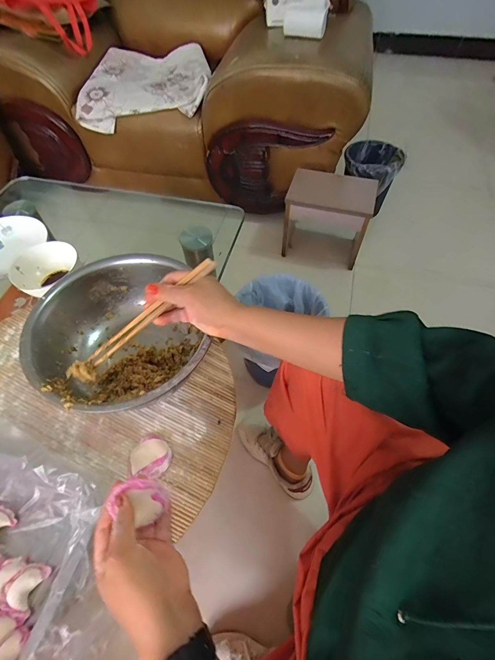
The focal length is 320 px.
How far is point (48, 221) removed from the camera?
1.722m

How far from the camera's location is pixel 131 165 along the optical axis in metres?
1.310

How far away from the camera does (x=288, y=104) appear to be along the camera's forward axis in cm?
102.2

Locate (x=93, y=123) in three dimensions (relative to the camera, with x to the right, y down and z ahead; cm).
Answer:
(-55.7, -74.7, 116.5)

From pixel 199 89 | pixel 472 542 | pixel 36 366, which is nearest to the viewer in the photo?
pixel 472 542

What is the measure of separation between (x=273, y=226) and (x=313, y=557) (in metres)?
1.184

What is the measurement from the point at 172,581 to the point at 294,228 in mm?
1248

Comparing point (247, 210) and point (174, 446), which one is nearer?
point (174, 446)

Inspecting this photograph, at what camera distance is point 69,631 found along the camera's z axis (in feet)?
1.108

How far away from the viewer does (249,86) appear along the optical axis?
1009mm

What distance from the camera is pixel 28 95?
3.799 feet

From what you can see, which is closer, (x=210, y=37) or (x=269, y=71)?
(x=269, y=71)

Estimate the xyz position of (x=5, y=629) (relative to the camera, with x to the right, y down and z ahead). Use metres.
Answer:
(-0.273, 0.338, 0.364)

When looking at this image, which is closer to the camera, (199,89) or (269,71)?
(269,71)

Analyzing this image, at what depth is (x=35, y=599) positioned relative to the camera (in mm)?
389

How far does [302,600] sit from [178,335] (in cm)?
42.8

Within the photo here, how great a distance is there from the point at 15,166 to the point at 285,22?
113.6cm

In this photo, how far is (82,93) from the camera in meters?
1.176

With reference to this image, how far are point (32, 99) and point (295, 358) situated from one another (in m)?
1.422

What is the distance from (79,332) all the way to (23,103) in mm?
1151

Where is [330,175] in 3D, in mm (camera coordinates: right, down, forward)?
(284, -526, 1100)

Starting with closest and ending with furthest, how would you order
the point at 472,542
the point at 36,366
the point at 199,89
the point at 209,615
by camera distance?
the point at 472,542 → the point at 36,366 → the point at 209,615 → the point at 199,89

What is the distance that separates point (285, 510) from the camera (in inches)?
32.31
